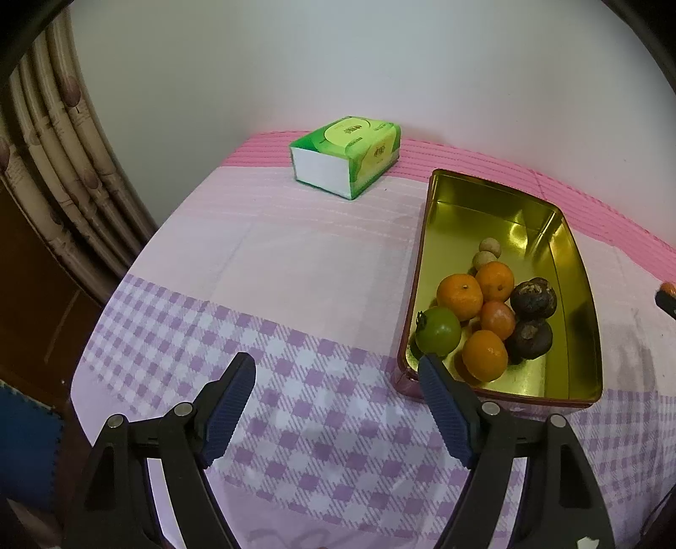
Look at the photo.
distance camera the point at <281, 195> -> Maybe 32.9 cm.
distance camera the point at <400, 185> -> Maybe 32.4 cm.
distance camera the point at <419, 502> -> Maybe 12.9 cm.
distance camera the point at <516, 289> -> Maybe 18.6 cm.
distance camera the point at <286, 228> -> Maybe 28.9 cm.
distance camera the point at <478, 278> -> Maybe 20.4 cm.
